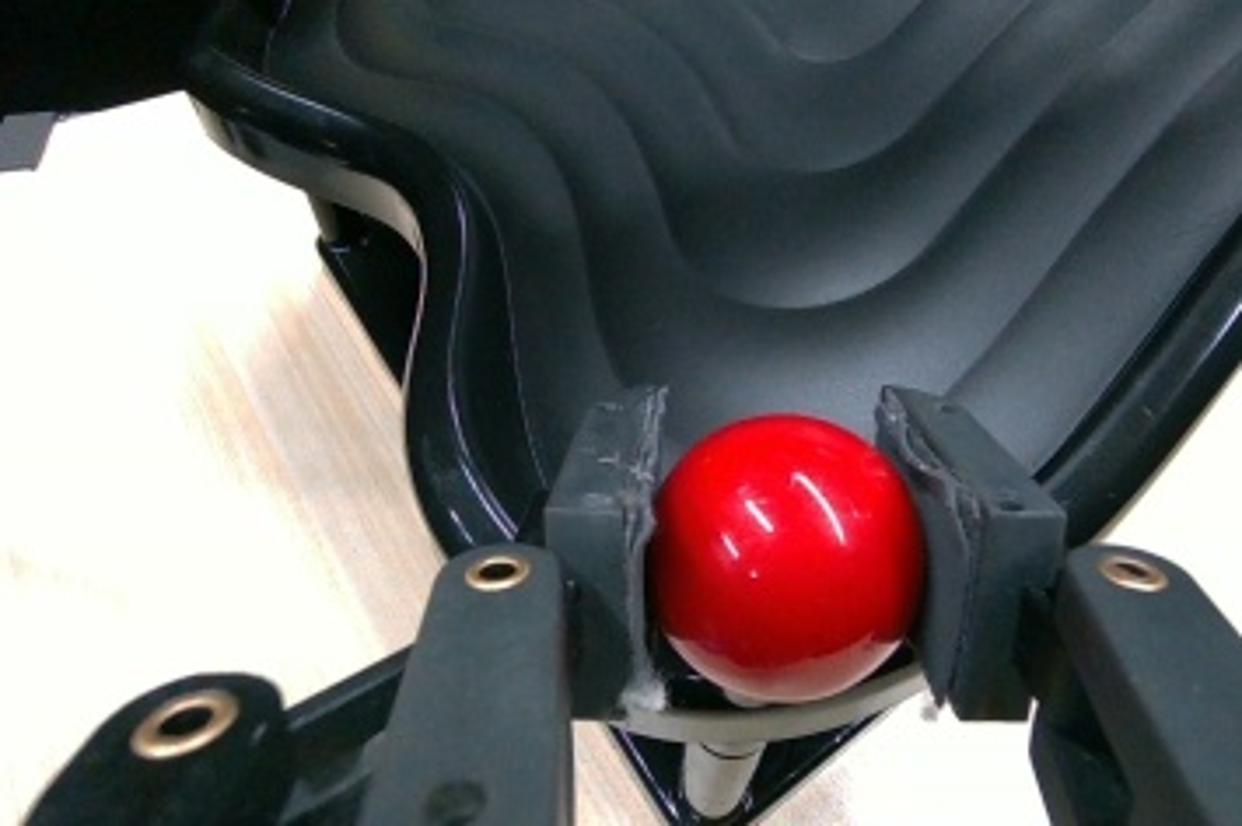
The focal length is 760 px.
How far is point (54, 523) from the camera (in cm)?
23.5
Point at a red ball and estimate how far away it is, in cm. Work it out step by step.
Pixel: (788, 544)
Opposite edges: (785, 418), (785, 701)
Size in the image = 701 − 418 = 283 px
Real size ≈ 3.2 cm
Depth = focal length × real size / size in the image = 760 × 3.2 / 283 = 8.6 cm
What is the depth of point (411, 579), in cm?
22.9
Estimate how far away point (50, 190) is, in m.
0.333
